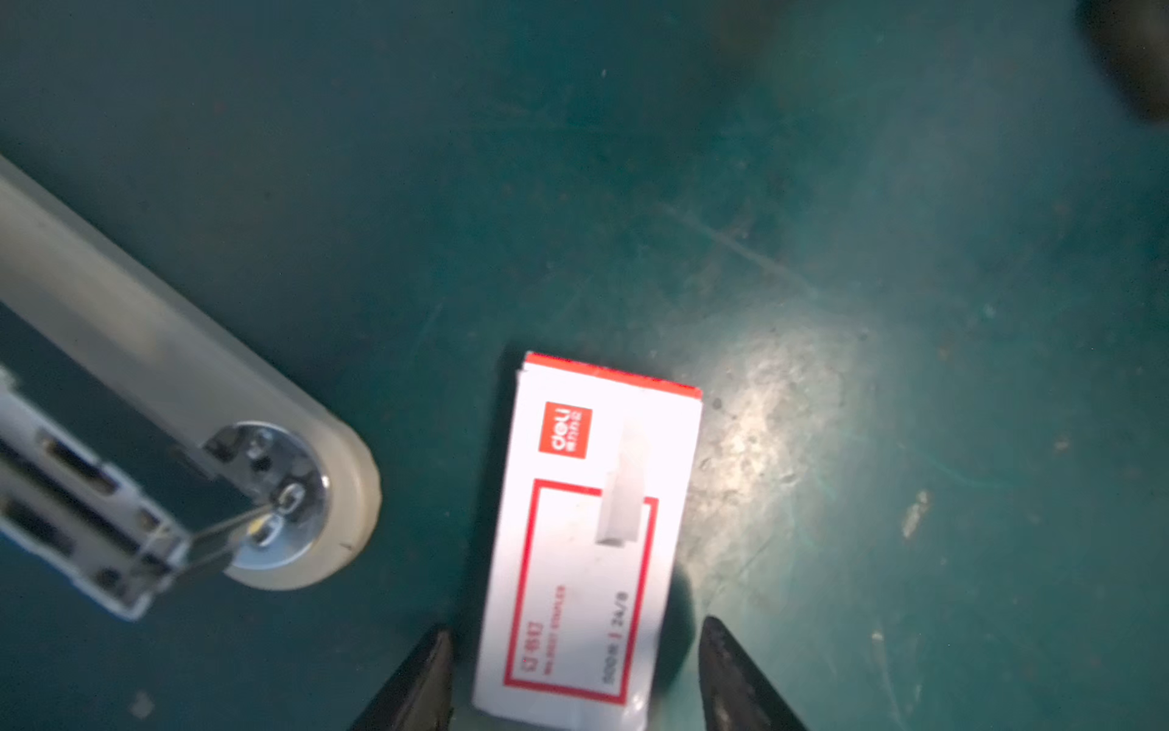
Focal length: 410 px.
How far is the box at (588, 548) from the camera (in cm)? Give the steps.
True size ≈ 3.7 cm
Edge pixels: (497, 532), (672, 563)
Apparent size = √((672 − 497)² + (563 − 532)²) = 178 px
Depth = focal length × true size ÷ apparent size = 410 × 3.7 ÷ 178 = 8.5 cm
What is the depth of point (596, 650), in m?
0.084
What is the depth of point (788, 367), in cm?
9.8
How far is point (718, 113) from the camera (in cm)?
9.3
